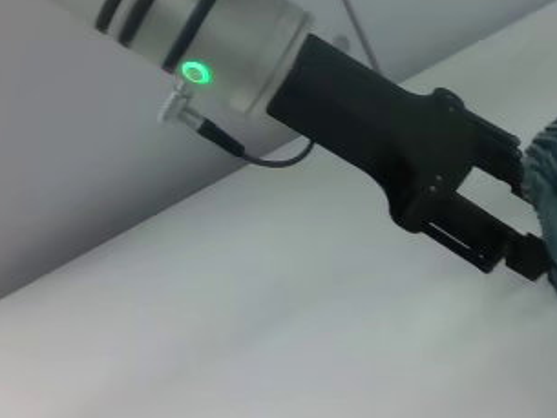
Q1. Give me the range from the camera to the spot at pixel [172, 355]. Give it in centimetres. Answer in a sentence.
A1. The z-distance from the camera to the spot at pixel [172, 355] is 65.1cm.

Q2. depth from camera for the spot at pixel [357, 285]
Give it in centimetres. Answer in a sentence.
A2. The distance from the camera to the spot at pixel [357, 285] is 62.1cm.

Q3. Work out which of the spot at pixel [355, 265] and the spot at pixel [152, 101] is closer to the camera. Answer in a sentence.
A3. Of the spot at pixel [355, 265] and the spot at pixel [152, 101], the one in front from the camera's view is the spot at pixel [355, 265].

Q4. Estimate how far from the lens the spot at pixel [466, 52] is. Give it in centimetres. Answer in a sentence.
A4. The spot at pixel [466, 52] appears at a camera distance of 86.5cm.

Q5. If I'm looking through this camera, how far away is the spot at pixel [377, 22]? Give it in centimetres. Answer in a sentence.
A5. From the lens, the spot at pixel [377, 22] is about 85.2cm away.

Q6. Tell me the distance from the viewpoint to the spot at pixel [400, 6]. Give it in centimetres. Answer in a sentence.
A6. From where the picture was taken, the spot at pixel [400, 6] is about 85.1cm away.

